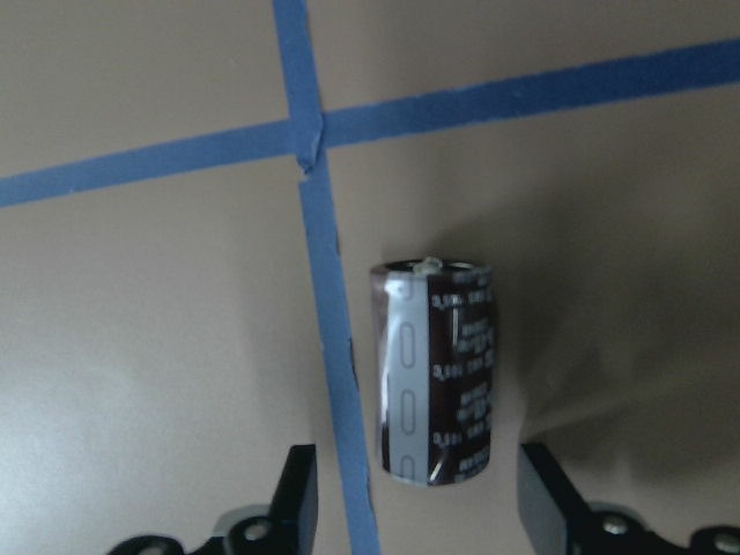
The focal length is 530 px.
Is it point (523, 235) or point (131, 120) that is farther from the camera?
point (131, 120)

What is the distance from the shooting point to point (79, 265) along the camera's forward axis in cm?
18.4

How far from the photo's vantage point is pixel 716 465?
13.7 centimetres

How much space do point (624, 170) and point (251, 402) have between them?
5.07 inches

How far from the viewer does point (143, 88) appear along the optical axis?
0.165 m

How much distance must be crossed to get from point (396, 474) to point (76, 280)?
0.130 metres

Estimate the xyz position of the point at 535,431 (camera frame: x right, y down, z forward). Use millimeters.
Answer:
(45, 43, 149)

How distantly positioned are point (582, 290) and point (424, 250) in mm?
43

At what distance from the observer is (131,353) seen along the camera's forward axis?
0.602ft

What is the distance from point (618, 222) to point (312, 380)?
0.098 meters

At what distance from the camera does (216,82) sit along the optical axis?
0.519ft

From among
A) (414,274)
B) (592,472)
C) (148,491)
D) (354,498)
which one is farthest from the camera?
(148,491)

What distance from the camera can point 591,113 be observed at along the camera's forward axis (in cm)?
13.2

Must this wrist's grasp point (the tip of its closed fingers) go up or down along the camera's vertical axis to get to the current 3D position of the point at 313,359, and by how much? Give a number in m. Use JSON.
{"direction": "up", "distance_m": 0.033}

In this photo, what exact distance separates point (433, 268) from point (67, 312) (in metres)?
0.136

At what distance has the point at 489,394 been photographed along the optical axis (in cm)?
13.7

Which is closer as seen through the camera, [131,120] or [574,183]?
[574,183]

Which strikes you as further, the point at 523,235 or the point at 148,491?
the point at 148,491

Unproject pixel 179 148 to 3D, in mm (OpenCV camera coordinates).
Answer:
(-60, -40, 165)

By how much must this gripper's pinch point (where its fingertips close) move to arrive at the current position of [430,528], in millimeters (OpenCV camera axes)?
(5, 18, 2)

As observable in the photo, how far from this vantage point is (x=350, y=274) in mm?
156

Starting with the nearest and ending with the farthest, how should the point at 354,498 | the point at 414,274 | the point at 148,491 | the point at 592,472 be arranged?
the point at 414,274, the point at 592,472, the point at 354,498, the point at 148,491

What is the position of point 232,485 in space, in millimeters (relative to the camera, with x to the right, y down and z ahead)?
(-48, 70, 180)

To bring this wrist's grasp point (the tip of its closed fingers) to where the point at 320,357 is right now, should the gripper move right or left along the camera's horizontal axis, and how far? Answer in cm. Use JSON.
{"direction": "left", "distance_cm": 2.8}

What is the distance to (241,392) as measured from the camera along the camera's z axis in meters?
0.174

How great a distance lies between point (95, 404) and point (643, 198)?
0.189m

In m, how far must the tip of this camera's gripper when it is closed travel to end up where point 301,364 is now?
0.047
